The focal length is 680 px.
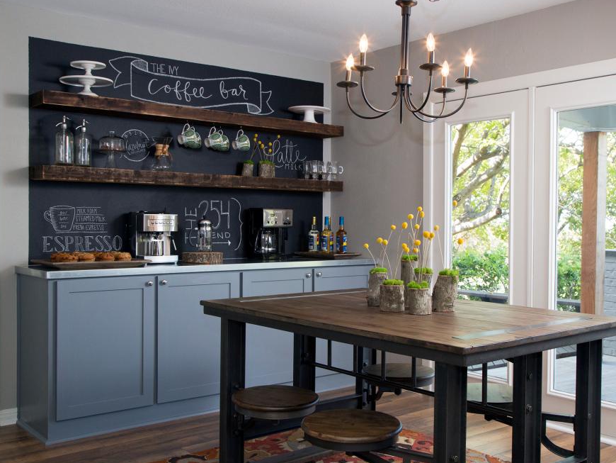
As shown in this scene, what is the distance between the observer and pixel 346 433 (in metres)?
2.53

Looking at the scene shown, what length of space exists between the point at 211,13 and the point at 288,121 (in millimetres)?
1096

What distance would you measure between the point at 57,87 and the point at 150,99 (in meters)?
0.64

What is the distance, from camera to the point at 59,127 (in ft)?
13.9

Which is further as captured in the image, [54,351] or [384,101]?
[384,101]

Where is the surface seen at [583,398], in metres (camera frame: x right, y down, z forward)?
(1.10, 0.67, 2.71)

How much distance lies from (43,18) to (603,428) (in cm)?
416

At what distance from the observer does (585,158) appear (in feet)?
13.1

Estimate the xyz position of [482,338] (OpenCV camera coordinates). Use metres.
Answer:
(0.57, 0.35, 2.22)

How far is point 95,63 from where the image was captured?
4.14 m

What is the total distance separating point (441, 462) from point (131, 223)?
295 cm

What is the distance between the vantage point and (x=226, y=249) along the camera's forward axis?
5097 millimetres

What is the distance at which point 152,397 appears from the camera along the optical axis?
4.11 metres

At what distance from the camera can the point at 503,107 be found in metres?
4.40

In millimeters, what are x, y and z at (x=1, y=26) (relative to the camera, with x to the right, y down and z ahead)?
(-1843, -1232, 4068)

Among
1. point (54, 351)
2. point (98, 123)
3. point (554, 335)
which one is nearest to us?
point (554, 335)

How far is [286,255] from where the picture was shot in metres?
5.27

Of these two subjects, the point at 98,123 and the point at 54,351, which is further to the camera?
the point at 98,123

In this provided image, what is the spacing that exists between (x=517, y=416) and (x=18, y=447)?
2662 millimetres

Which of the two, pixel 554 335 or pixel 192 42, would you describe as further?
pixel 192 42

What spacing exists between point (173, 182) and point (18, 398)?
65.2 inches

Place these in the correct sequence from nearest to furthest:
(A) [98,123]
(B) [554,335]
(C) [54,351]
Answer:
1. (B) [554,335]
2. (C) [54,351]
3. (A) [98,123]

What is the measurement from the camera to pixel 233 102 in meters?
5.10
